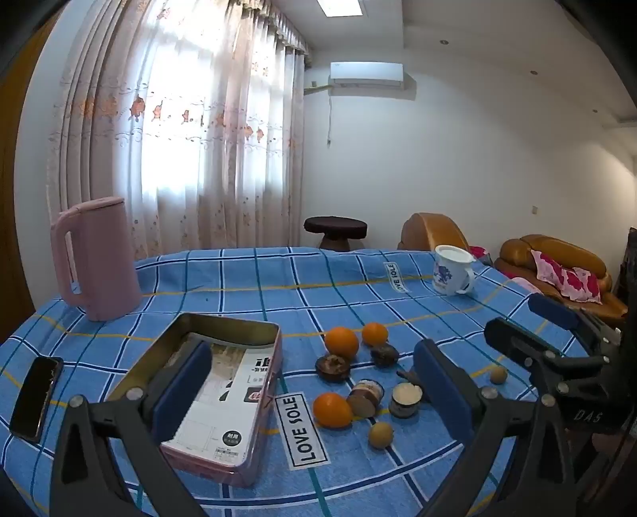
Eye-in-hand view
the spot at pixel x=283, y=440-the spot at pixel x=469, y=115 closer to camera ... the spot at pixel x=283, y=440
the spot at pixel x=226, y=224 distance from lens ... 1.57 metres
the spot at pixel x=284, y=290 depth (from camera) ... 0.49 metres
